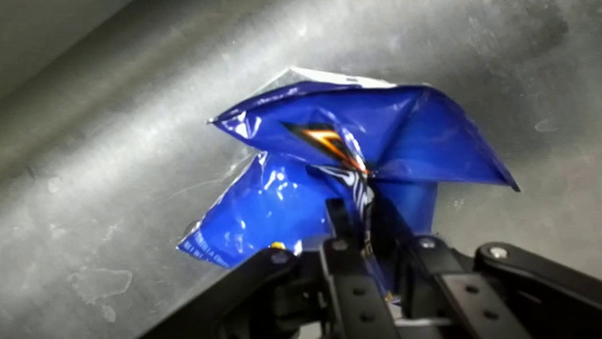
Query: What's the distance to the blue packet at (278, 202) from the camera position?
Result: 17.4 cm
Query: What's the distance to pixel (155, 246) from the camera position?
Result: 23.9 cm
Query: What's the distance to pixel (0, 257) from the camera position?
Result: 23.2 cm
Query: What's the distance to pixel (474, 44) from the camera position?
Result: 21.8 cm
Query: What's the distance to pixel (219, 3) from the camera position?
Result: 20.8 cm
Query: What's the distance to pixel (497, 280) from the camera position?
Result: 11.2 cm
